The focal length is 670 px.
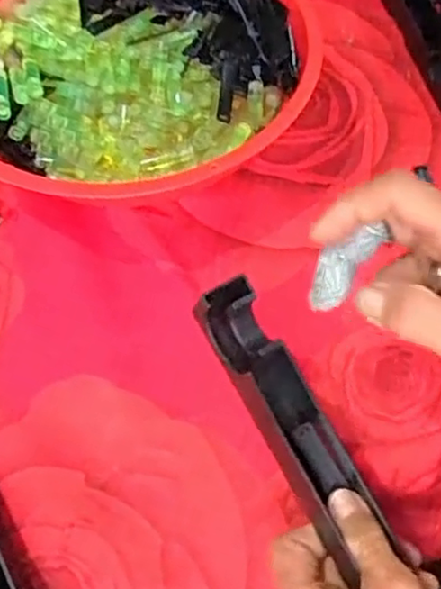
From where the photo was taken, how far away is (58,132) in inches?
17.92

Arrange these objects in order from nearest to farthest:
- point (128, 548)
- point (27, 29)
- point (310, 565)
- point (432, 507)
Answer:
point (310, 565)
point (128, 548)
point (432, 507)
point (27, 29)

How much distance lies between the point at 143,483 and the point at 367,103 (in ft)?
1.08

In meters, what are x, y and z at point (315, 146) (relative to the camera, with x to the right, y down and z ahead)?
(0.070, -0.108, 0.482)

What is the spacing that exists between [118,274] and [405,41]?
30.4 cm

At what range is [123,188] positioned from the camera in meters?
0.38

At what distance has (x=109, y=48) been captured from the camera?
0.48 metres

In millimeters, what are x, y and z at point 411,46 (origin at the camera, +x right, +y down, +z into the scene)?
(154, -199, 522)

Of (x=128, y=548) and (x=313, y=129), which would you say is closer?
(x=128, y=548)

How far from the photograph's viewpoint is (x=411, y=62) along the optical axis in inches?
20.37

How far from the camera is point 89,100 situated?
47.2 centimetres

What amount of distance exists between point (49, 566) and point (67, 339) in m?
0.12

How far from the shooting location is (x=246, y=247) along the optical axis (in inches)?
17.19

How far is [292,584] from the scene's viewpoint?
0.29 metres

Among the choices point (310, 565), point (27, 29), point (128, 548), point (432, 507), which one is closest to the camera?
point (310, 565)

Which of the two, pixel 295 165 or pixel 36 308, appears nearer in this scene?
pixel 36 308

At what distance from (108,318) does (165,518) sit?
0.12m

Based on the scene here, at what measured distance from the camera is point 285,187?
461 mm

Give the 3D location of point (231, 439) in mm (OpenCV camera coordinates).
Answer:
(7, 81, 374)

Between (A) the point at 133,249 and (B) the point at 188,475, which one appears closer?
(B) the point at 188,475

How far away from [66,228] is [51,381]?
101 millimetres

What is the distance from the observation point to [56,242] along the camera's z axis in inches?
17.01

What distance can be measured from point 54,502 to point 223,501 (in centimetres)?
9.0
